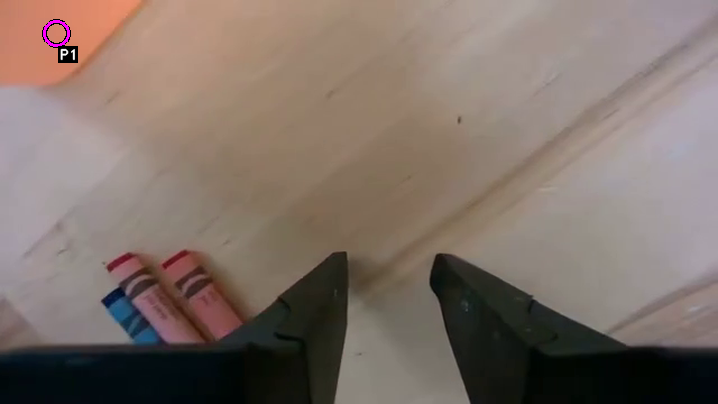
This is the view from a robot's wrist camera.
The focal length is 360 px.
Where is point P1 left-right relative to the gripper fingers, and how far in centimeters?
10.0 centimeters to the left.
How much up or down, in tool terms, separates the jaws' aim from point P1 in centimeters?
6.7 centimeters up.
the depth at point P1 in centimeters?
10.6 centimeters.
